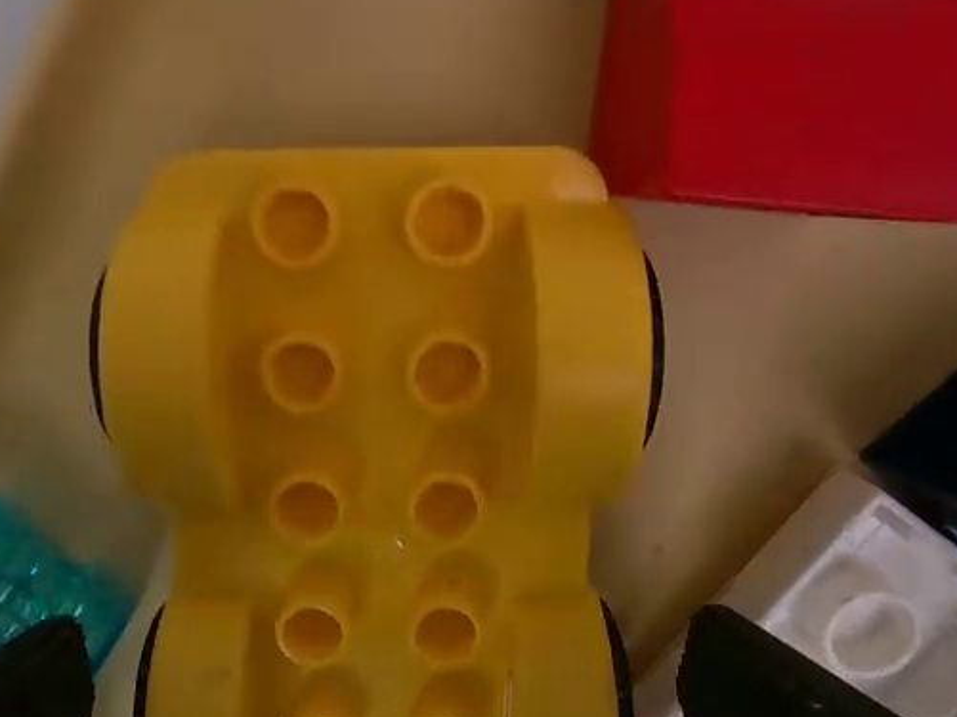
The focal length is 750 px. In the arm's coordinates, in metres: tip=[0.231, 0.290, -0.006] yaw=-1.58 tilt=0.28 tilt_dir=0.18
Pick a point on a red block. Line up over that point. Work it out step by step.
Red block: pixel (805, 69)
Spot straight below the gripper: (386, 652)
Offset right in the image ≈ 0.042 m
Offset up in the image ≈ 0.067 m
Image right, in the arm's axes = (cos(yaw), sin(yaw)) = (cos(-1.58), sin(-1.58)) = (-0.009, -1.000)
Image up, in the arm's axes = (-sin(yaw), cos(yaw)) = (1.000, -0.009)
Move = offset right × image right + offset up × image up = 0.042 × (-0.009, -1.000) + 0.067 × (1.000, -0.009) = (0.067, -0.043) m
Goal = tip + move = (0.231, 0.290) + (0.067, -0.043) = (0.298, 0.247) m
Distance to move = √(0.067² + (-0.043)²) = 0.080 m
Lined up before moving (within 0.02 m)? 0.080 ≥ 0.02, so no
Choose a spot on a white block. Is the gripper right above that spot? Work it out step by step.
White block: pixel (862, 622)
Spot straight below the gripper: (386, 652)
Offset right in the image ≈ 0.064 m
Offset up in the image ≈ 0.001 m
Image right, in the arm's axes = (cos(yaw), sin(yaw)) = (cos(-1.58), sin(-1.58)) = (-0.009, -1.000)
Image up, in the arm's axes = (-sin(yaw), cos(yaw)) = (1.000, -0.009)
Move = offset right × image right + offset up × image up = 0.064 × (-0.009, -1.000) + 0.001 × (1.000, -0.009) = (0.000, -0.064) m
Goal = tip + move = (0.231, 0.290) + (0.000, -0.064) = (0.231, 0.226) m
Distance to move = √(0.000² + (-0.064)²) = 0.064 m
Lined up (within 0.02 m)? 0.064 ≥ 0.02, so no
